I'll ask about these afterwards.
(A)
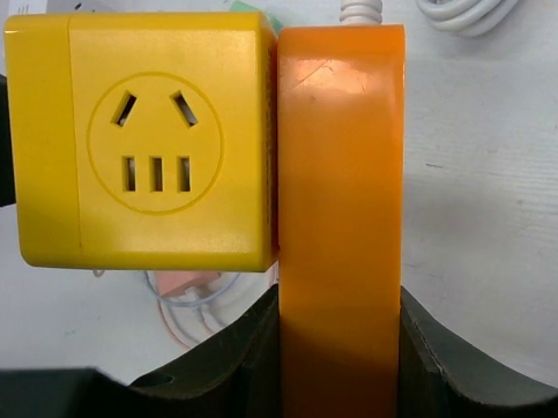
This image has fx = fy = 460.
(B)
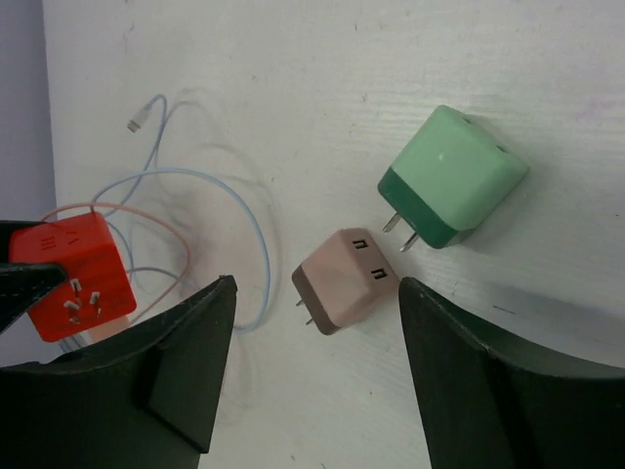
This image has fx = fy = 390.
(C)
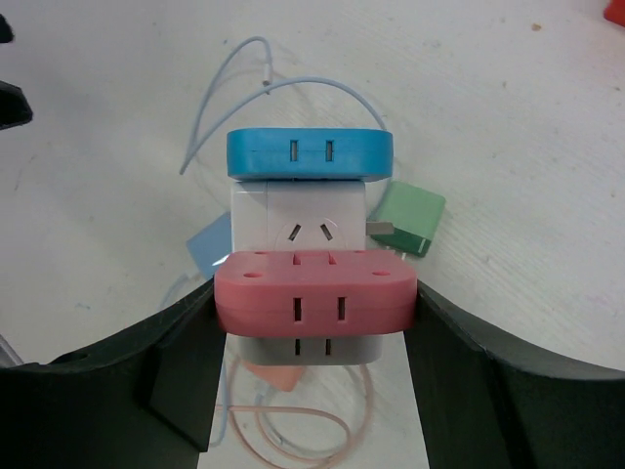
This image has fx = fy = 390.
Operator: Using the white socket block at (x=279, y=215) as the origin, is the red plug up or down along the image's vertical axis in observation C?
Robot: down
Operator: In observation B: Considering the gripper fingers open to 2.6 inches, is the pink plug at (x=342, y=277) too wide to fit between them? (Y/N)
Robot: N
